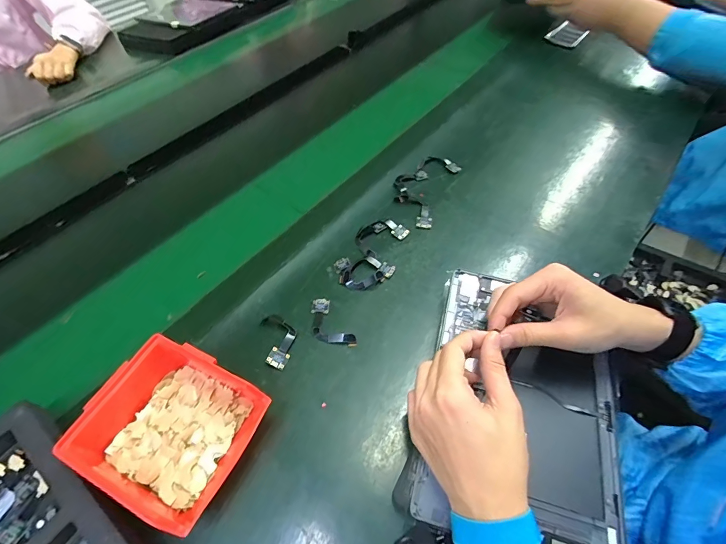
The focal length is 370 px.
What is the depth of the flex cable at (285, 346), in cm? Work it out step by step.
Endpoints: (276, 315), (282, 370)
True span ≈ 6.5 cm
Span in pixels = √((282 − 276)² + (370 − 315)²) = 55 px
Depth = focal length × true span ÷ span in pixels = 370 × 6.5 ÷ 55 = 43.7 cm
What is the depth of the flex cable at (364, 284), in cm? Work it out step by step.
Endpoints: (338, 276), (395, 268)
True span ≈ 7.4 cm
Span in pixels = √((395 − 338)² + (276 − 268)²) = 58 px
Depth = focal length × true span ÷ span in pixels = 370 × 7.4 ÷ 58 = 47.2 cm
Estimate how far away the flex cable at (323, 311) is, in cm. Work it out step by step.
Endpoints: (316, 299), (350, 347)
True span ≈ 7.0 cm
Span in pixels = √((350 − 316)² + (347 − 299)²) = 59 px
Depth = focal length × true span ÷ span in pixels = 370 × 7.0 ÷ 59 = 43.9 cm
